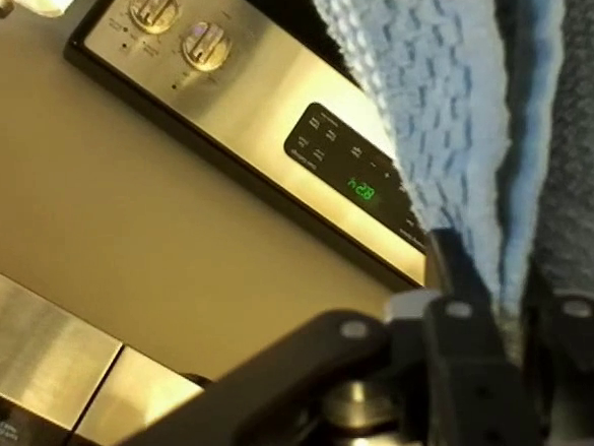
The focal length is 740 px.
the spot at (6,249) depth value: 80.0 centimeters
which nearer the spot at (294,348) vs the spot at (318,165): the spot at (294,348)
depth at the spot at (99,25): 79.4 centimeters
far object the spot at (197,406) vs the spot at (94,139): the spot at (94,139)
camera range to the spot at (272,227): 90.2 centimeters
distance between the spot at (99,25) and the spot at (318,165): 28.1 centimeters
